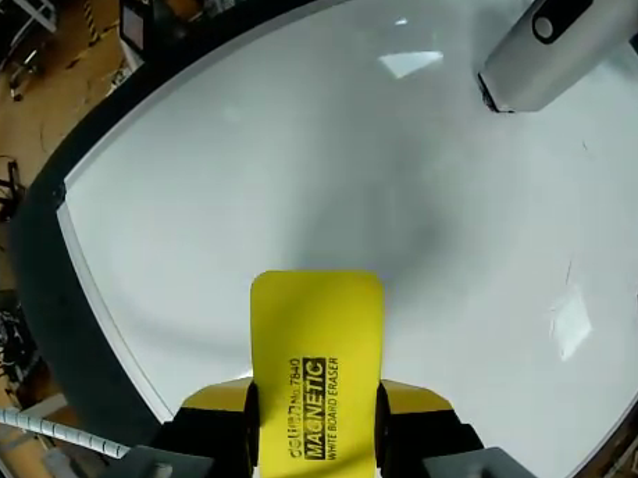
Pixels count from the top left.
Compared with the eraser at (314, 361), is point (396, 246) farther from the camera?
Yep
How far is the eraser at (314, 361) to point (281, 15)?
26.2 cm
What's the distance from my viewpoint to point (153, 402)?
18.1 cm
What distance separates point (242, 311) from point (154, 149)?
14.1 cm
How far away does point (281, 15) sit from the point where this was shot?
20.0 cm
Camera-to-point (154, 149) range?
19.4 cm
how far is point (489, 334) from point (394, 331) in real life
7.5 cm
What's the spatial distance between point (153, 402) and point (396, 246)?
22.2 cm
